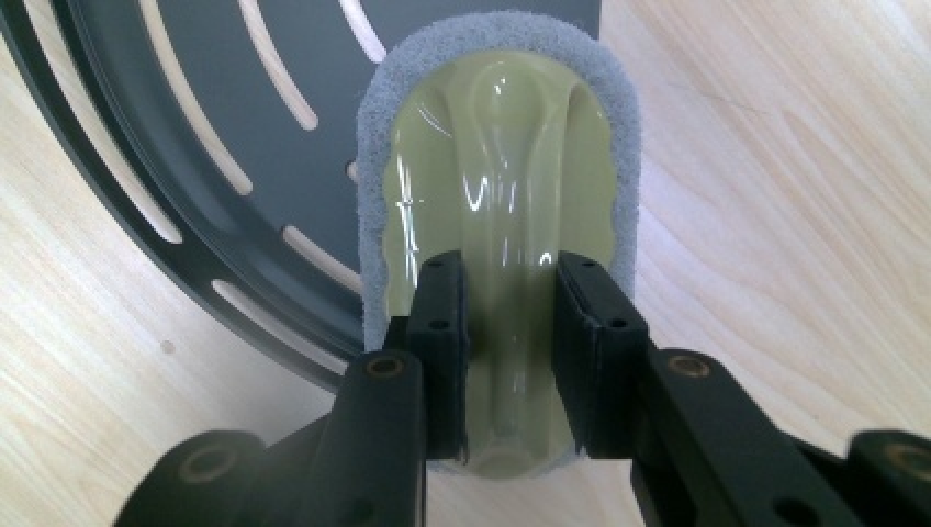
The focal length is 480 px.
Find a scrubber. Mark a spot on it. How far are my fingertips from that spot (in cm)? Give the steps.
Where the fingertips would meet: at (502, 291), depth ≈ 11.2 cm
Scrubber: at (499, 159), depth ≈ 9.6 cm
Ahead = object depth - fingertip depth = 9.6 - 11.2 = -1.6 cm
Right of the fingertips ≈ -0.2 cm
Down from the fingertips ≈ -2.7 cm
Straight-line distance = √(ahead² + right² + down²) = √((-1.6)² + (-0.2)² + (-2.7)²) = 3.1 cm
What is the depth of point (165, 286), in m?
0.214
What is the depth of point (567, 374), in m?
0.090
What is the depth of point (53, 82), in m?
0.174
